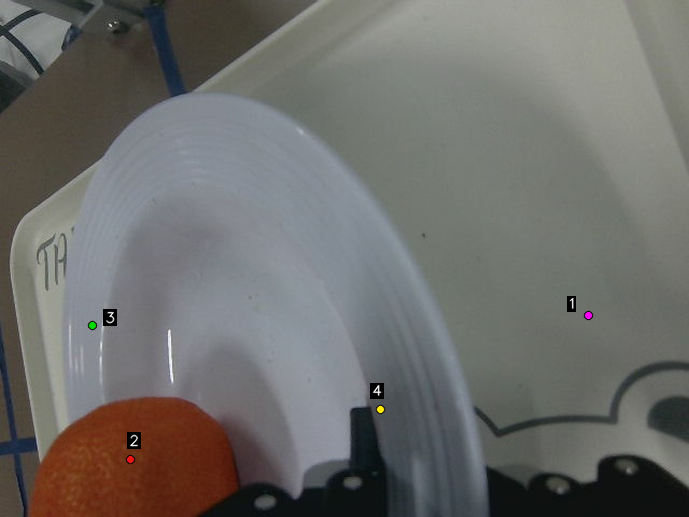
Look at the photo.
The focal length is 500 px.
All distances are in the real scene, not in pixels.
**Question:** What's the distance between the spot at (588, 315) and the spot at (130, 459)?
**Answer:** about 15.0 cm

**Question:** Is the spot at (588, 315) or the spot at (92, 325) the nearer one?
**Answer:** the spot at (588, 315)

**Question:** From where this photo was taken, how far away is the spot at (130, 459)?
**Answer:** about 15.9 cm

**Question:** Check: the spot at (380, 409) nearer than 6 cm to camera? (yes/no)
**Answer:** no

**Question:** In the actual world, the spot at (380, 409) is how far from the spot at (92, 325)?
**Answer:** about 16.0 cm

